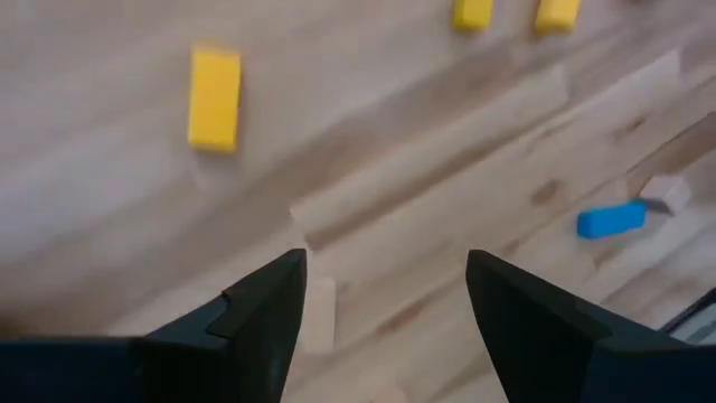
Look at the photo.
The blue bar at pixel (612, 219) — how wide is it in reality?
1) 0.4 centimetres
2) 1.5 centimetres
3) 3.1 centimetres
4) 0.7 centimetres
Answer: 3
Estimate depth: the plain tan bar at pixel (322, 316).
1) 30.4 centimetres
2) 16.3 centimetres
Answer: 1
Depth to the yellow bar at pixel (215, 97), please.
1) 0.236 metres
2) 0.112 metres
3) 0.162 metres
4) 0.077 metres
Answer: 1
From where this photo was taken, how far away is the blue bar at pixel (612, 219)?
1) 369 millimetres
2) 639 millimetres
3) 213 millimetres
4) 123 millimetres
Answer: 1
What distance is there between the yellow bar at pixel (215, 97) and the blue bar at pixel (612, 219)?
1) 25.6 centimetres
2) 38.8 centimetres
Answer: 2
